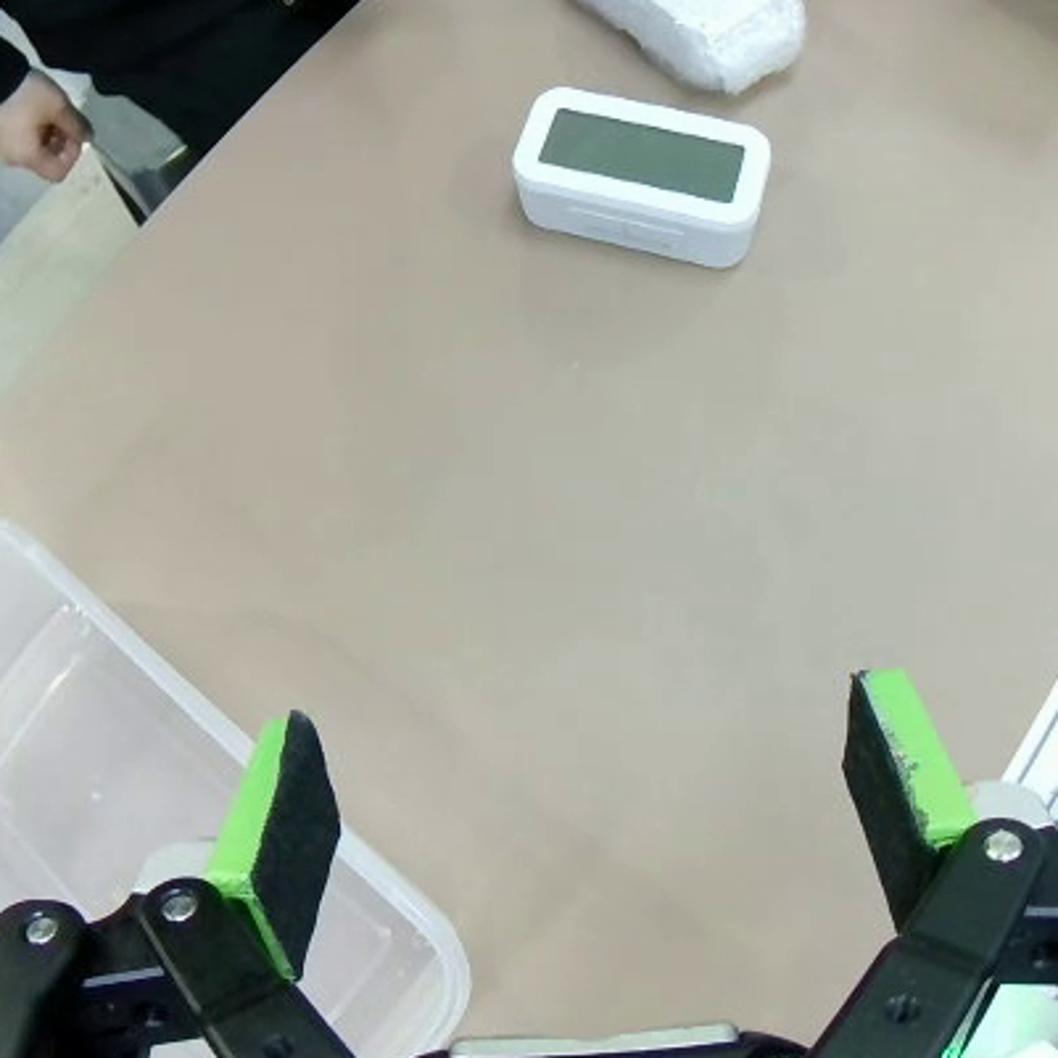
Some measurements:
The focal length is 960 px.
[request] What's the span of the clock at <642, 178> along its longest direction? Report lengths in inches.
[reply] 5 in
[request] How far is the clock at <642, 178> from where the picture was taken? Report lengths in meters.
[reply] 0.49 m
